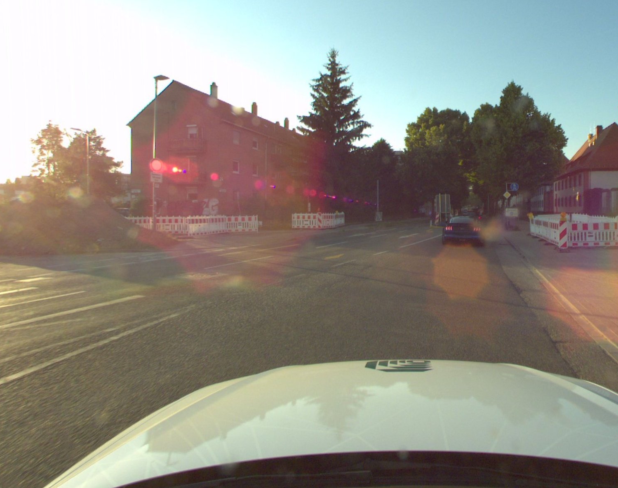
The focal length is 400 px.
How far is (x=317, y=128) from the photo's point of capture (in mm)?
42897

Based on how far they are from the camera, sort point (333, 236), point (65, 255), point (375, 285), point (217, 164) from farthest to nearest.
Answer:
point (217, 164), point (333, 236), point (65, 255), point (375, 285)

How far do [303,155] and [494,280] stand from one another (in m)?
36.1

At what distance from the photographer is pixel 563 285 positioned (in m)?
7.65

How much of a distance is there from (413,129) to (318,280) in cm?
5863

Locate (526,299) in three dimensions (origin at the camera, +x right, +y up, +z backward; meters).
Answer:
(3.88, -1.02, -6.63)

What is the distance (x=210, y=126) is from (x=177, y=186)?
6157 millimetres

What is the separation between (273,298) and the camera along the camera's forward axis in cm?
725

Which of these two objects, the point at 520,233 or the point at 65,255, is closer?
the point at 65,255

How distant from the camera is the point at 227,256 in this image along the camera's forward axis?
14332 millimetres

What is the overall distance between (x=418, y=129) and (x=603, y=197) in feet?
99.3

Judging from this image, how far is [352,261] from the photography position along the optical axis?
11.9m

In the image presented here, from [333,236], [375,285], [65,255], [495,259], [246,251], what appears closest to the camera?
[375,285]

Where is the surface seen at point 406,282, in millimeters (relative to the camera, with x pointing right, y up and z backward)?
(2088, -810, -8315)

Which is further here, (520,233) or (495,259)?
(520,233)

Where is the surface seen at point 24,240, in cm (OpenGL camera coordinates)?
(-1057, 27, -1807)

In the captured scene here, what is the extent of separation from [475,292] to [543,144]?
2396 centimetres

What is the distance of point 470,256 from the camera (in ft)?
42.0

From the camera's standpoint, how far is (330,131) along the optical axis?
42.5 metres

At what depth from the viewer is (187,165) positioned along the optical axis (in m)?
38.7

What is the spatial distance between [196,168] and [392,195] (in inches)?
1311

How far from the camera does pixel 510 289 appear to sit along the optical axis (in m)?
7.43

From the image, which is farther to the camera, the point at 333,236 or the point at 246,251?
the point at 333,236
